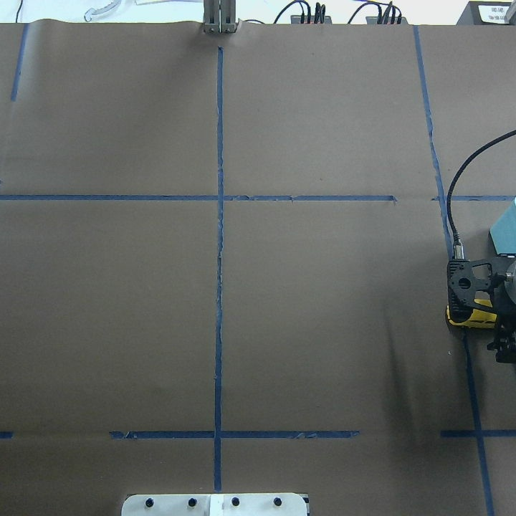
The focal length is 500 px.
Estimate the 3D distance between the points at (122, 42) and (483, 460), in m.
0.991
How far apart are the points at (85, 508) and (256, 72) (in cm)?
82.0
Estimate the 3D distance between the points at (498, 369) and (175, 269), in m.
0.542
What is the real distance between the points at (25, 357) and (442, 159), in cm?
80.6
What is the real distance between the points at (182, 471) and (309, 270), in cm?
37.5
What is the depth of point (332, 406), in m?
0.772
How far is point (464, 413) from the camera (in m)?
0.769
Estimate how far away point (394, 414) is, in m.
0.768
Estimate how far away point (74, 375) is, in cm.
78.9
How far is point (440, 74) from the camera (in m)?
0.992
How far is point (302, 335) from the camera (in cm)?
81.4
